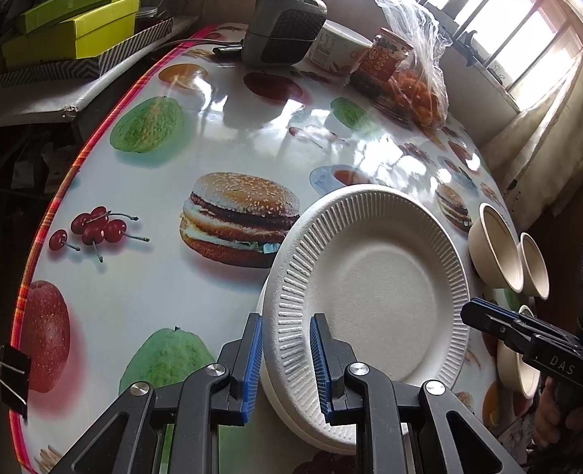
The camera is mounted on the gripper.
- sensor-to-point at (364, 374) distance: 72 millimeters
- the point at (364, 374) / the point at (285, 245) distance: 75 millimeters
- the point at (285, 245) z-depth: 128 millimeters
